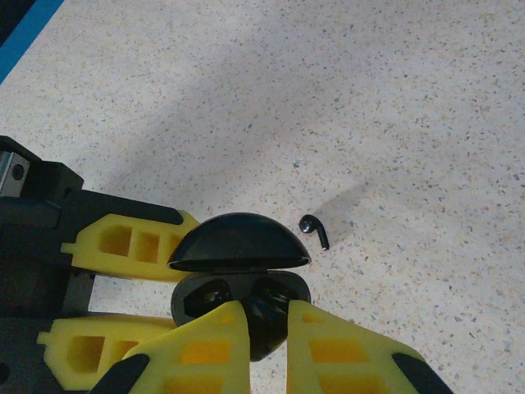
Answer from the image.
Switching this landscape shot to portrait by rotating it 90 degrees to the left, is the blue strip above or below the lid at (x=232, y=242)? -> below
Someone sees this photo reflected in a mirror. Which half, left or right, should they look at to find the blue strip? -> right
